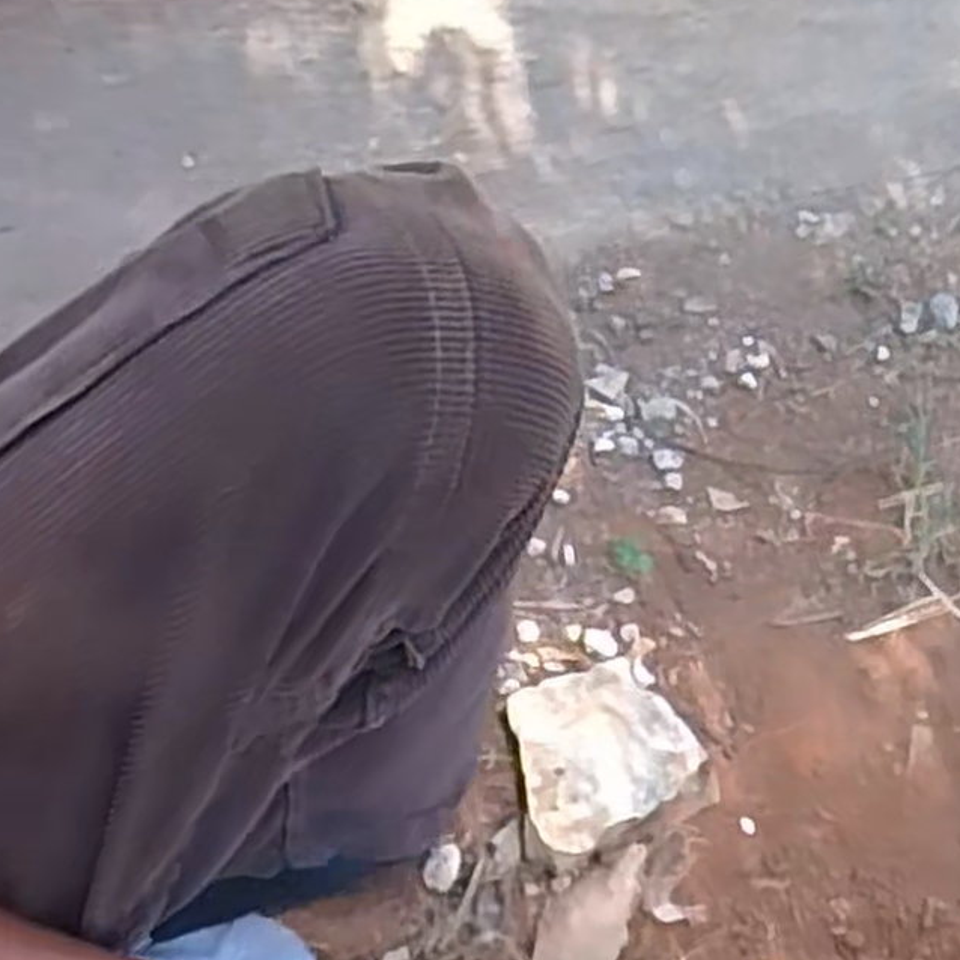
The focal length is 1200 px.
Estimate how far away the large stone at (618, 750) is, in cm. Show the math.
Edges: (527, 832), (706, 750)
Actual size: about 12.3 cm
Size in the image = sqrt((706 - 527)^2 + (832 - 750)^2) = 197 px
Distance from the camera = focal length * actual size / size in the image = 1200 * 12.3 / 197 = 74.9 cm
